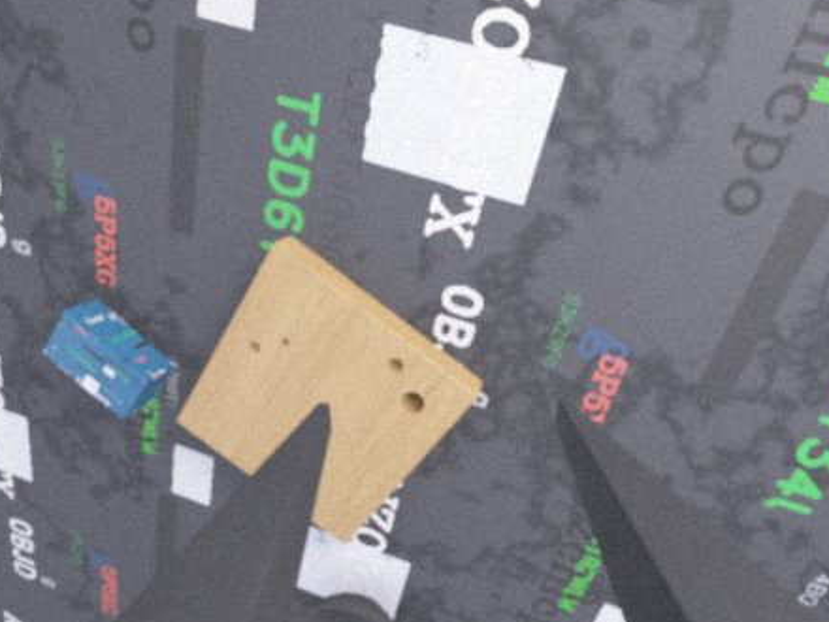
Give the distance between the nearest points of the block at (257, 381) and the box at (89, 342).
1.1 inches

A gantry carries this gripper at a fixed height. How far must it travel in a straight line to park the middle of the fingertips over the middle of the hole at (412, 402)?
4.0 inches

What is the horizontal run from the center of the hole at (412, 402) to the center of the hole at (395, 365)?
1.1 inches

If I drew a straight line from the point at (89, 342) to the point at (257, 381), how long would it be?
4.9 inches

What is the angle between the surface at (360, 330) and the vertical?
90 deg

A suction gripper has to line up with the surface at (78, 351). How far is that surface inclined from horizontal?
0 deg

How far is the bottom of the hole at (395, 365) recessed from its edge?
0.3 inches

